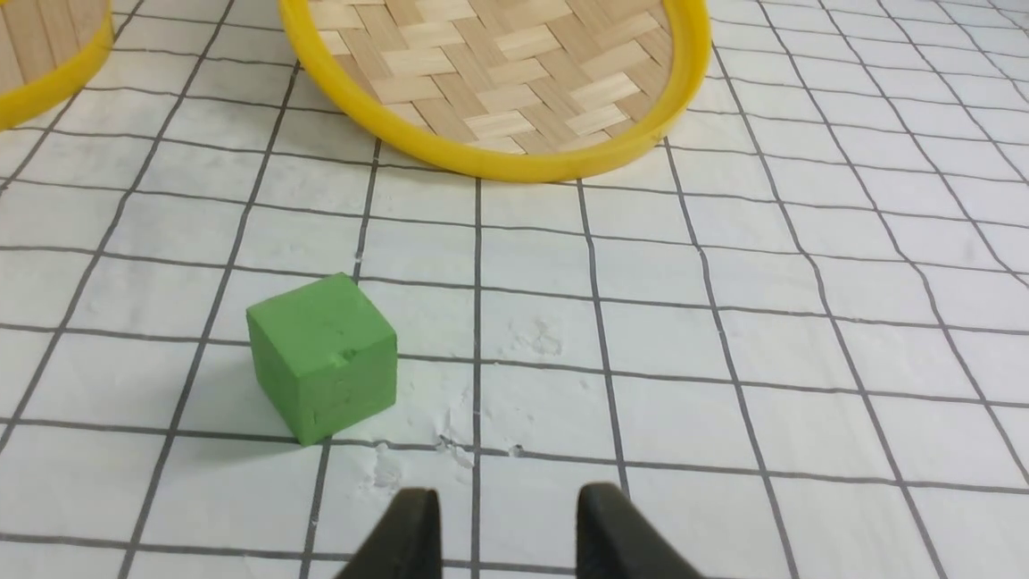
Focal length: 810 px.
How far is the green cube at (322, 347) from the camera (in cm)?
25.5
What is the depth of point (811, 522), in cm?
25.4
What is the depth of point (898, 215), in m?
0.38
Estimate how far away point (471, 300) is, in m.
0.31
